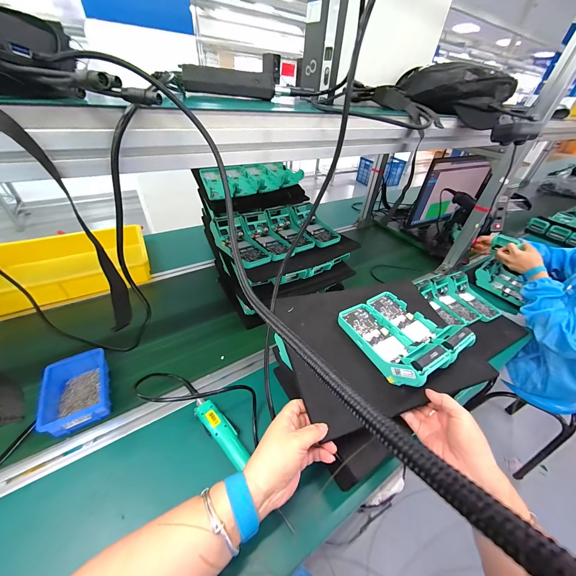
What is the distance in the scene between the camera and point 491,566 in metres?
0.256

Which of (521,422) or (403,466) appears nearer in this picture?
(403,466)

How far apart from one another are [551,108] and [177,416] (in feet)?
3.633

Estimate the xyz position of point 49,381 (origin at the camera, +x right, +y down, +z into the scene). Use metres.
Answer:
(-0.464, 0.181, 0.474)

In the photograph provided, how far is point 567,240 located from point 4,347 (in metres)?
2.168

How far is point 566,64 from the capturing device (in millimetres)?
560

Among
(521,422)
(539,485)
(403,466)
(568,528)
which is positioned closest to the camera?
(403,466)

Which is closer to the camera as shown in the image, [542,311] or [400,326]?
[400,326]

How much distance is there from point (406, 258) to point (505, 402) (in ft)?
3.546

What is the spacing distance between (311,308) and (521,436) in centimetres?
147.6

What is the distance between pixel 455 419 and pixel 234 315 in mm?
547

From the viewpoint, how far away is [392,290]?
565 millimetres

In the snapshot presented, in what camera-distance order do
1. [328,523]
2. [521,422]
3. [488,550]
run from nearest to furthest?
[488,550], [328,523], [521,422]

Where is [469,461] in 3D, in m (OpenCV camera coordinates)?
(0.214, 0.204, 0.287)

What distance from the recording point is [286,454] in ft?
0.879

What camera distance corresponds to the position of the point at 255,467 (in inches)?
10.35

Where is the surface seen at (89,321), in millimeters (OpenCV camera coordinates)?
(-521, 87, 640)

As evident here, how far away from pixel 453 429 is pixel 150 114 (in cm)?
50.5

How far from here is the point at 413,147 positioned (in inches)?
18.53

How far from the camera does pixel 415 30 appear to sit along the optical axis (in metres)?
0.560

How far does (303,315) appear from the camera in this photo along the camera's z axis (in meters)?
0.461

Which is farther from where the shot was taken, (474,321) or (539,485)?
(539,485)

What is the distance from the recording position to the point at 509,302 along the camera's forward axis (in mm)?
825
